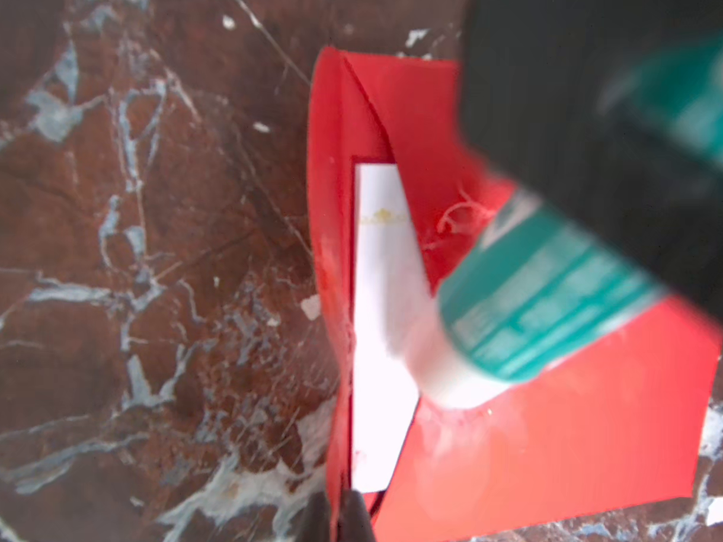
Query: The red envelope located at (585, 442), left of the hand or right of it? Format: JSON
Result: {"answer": "right"}
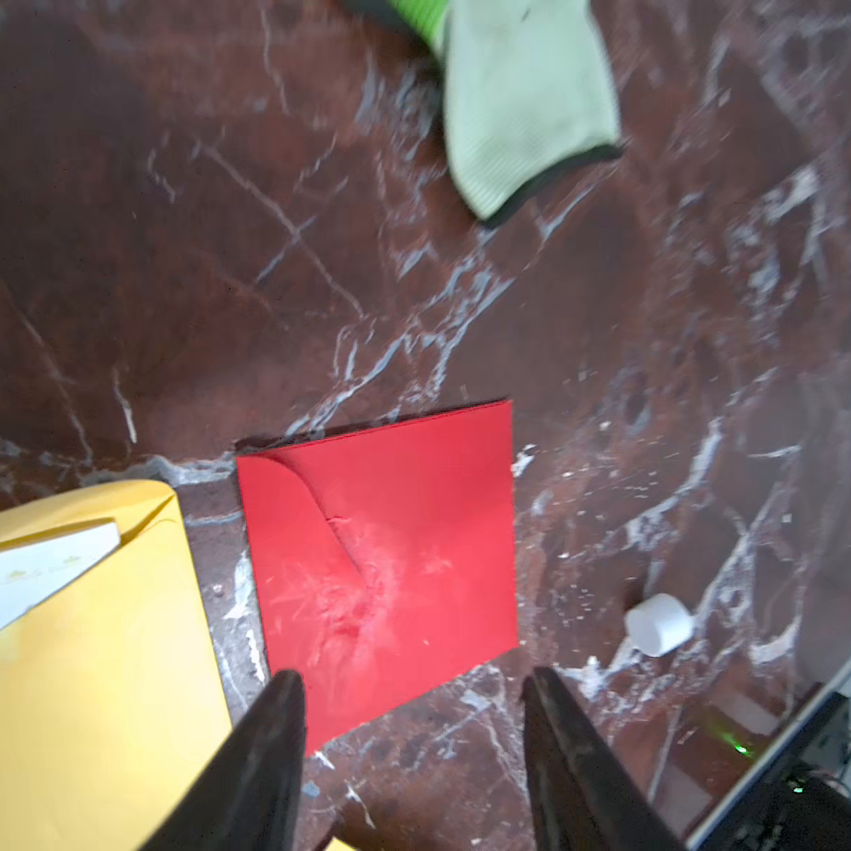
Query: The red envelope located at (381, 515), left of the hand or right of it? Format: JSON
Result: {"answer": "left"}
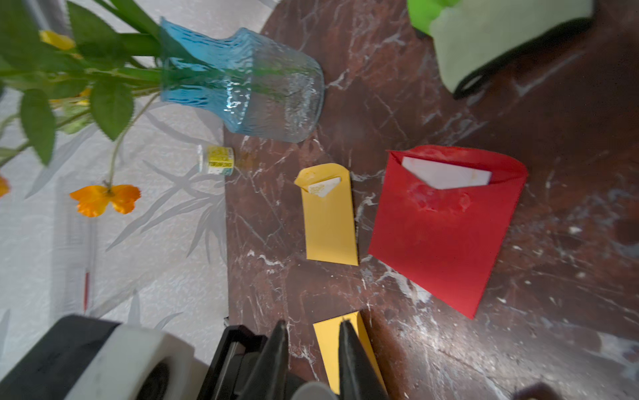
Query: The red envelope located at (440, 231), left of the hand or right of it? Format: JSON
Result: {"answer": "right"}
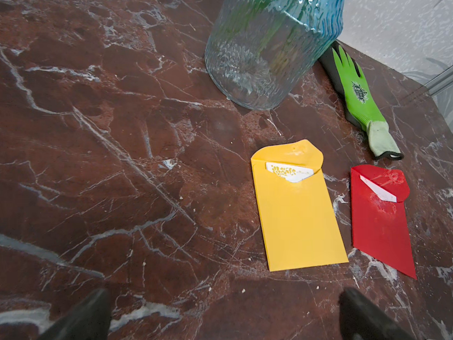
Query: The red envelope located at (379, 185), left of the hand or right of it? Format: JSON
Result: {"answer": "right"}
